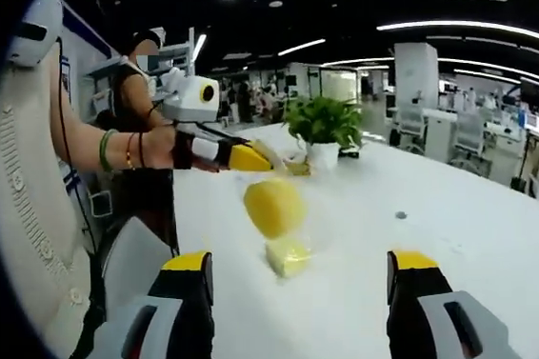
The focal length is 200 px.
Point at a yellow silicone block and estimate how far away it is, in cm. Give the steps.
Pixel: (275, 207)
Endpoints: (260, 182), (289, 230)
Apparent size = sqrt((289 - 260)**2 + (230 - 182)**2) = 56 px
Physical size ~ 6.7 cm
Depth = focal length * physical size / apparent size = 200 * 6.7 / 56 = 23.9 cm
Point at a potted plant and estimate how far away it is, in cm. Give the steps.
Pixel: (327, 122)
Endpoints: (302, 139), (354, 105)
Apparent size = sqrt((354 - 302)**2 + (139 - 105)**2) = 62 px
Physical size ~ 26.9 cm
Depth = focal length * physical size / apparent size = 200 * 26.9 / 62 = 86.8 cm
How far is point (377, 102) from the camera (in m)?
4.914
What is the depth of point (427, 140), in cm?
272.3
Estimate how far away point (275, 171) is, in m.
0.229
